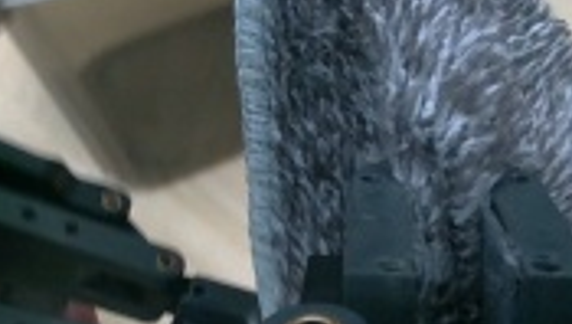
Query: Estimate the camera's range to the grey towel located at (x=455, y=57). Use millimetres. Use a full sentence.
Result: Relative to the camera, the grey towel located at (x=455, y=57) sits at a depth of 105 millimetres.
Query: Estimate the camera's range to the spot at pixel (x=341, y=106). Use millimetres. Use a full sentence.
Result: Relative to the camera, the spot at pixel (x=341, y=106) sits at a depth of 105 millimetres.
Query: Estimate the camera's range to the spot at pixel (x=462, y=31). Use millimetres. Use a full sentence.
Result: Relative to the camera, the spot at pixel (x=462, y=31) sits at a depth of 107 millimetres.
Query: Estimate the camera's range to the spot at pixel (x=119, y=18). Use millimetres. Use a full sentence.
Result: Relative to the camera, the spot at pixel (x=119, y=18) sits at a depth of 272 millimetres.
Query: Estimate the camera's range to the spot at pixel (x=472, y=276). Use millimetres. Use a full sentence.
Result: Relative to the camera, the spot at pixel (x=472, y=276) sits at a depth of 93 millimetres.
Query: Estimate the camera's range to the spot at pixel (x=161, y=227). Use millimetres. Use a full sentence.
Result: Relative to the camera, the spot at pixel (x=161, y=227) sits at a depth of 327 millimetres.
